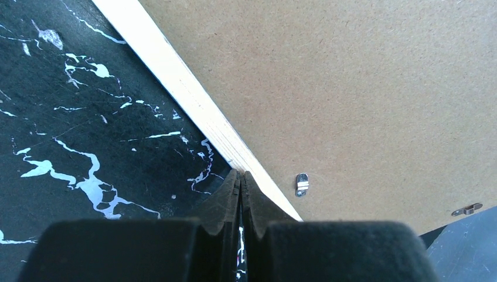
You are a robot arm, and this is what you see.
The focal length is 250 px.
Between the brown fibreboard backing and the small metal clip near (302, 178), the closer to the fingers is the small metal clip.
